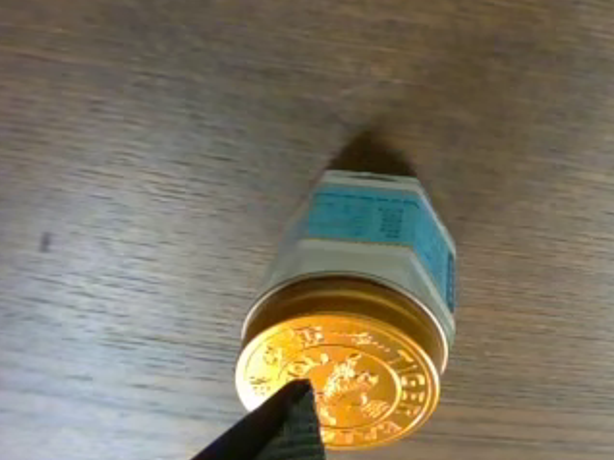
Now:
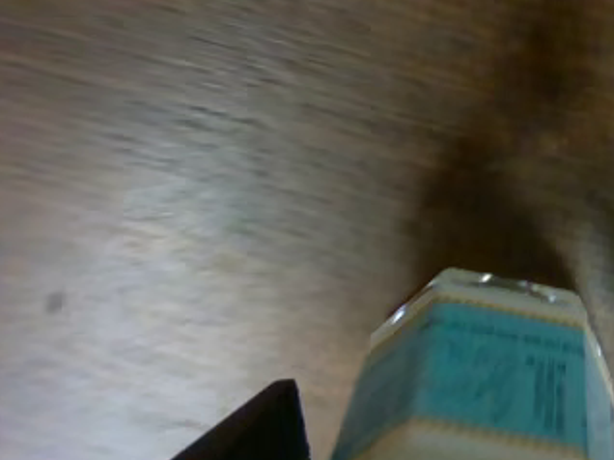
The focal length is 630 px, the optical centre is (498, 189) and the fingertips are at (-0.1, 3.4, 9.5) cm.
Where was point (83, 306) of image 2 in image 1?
[68, 241]
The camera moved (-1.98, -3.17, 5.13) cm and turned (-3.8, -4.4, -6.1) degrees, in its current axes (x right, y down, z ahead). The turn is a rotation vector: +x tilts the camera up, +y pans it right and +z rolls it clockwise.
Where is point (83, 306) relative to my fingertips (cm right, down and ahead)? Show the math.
Match in image 1: (68, 241)
Lens distortion: small
Without the rotation = (68, 241) rotated by (3.8, 4.4, 6.1) degrees = (135, 156)
Shift in y = 156 - 306 = -150 px
Pixels from centre = 156 - 189 = -33 px
Depth = (focal length * move down - pixels from centre * move ahead) / shift = (630 * (-3.17) - (-33) * 5.13) / (-150) = (-1997.1 - (-169.29)) / (-150) = -1827.81 / (-150) = 12.2 cm
Right of the camera = (x - centre x) * depth / focal length = (83 - 498) * 12.2 / 630 = -8.0 cm
Down from the camera = (y - centre y) * depth / focal length = (306 - 189) * 12.2 / 630 = 2.3 cm
Offset = (right, down, depth) - fingertips = (-8.0, 2.3, 12.2) - (-0.1, 3.4, 9.5) = (-7.9, -1.1, 2.7) cm
Between the fingers? no
